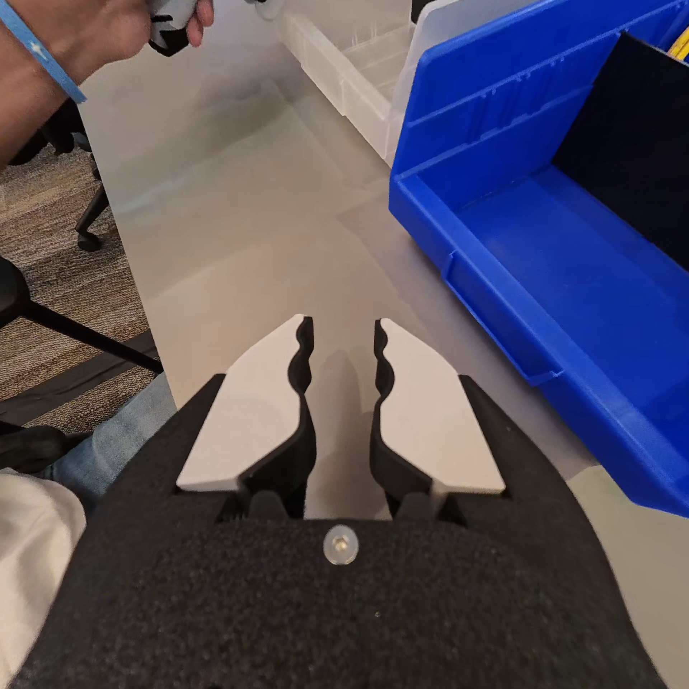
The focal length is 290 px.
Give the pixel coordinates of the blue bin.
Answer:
[522,279]

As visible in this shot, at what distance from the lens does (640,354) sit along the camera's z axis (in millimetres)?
174

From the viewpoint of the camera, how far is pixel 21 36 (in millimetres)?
167

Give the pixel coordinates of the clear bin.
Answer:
[346,74]

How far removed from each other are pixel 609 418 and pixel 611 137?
0.192 m

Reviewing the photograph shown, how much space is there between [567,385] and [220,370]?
0.191m

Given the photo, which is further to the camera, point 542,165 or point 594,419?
point 542,165

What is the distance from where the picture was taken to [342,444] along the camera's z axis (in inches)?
6.67

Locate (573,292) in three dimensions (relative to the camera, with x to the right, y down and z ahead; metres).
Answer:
(0.151, -0.034, 0.191)

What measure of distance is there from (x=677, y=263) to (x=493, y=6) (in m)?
0.193

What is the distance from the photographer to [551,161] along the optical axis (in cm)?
22.9

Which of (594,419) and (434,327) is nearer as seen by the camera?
(594,419)

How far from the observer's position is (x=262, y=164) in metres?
0.257

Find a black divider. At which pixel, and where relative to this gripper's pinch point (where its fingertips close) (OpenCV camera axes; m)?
(633,149), offset (0.183, -0.113, 0.040)

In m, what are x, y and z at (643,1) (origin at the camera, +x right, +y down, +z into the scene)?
(0.164, -0.188, 0.158)

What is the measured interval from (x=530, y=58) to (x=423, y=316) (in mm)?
146

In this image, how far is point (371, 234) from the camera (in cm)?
22.2

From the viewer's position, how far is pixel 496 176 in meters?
0.212

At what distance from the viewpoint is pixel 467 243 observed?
0.154 meters

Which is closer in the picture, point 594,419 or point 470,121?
point 594,419

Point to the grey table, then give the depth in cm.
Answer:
(223, 223), 23.5 cm
